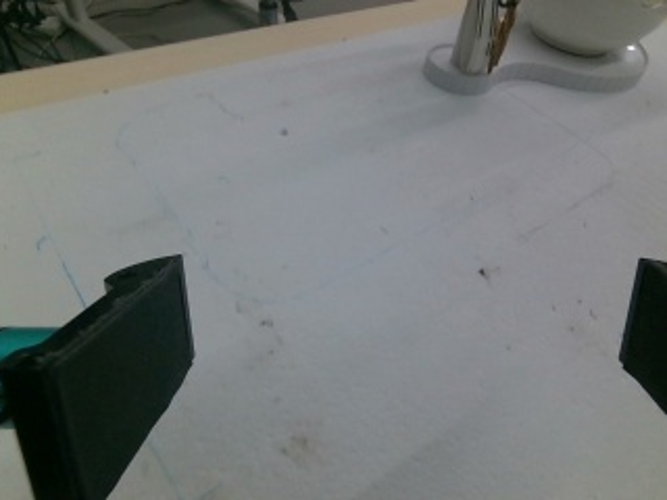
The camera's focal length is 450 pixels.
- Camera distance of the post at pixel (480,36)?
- That's 325 mm.
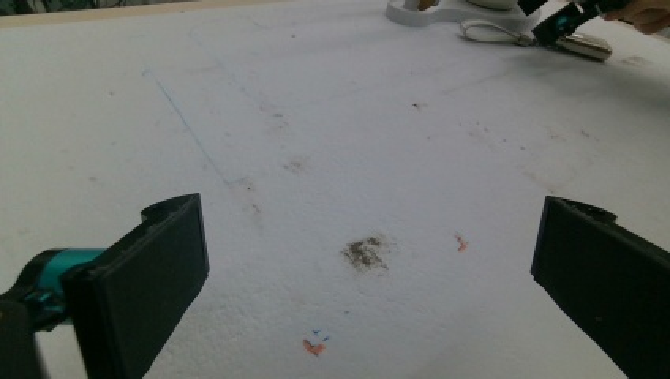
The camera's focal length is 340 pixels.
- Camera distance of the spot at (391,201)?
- That's 204 mm.
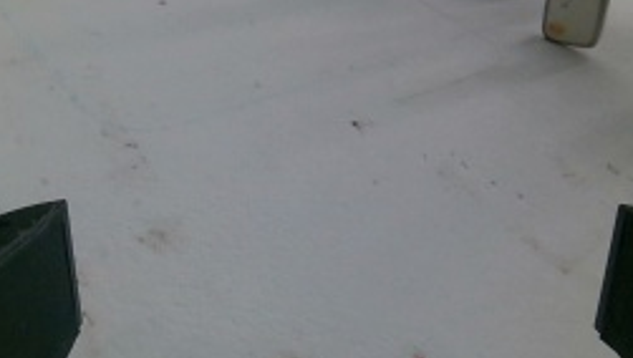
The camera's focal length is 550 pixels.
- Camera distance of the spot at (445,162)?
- That's 281 mm.
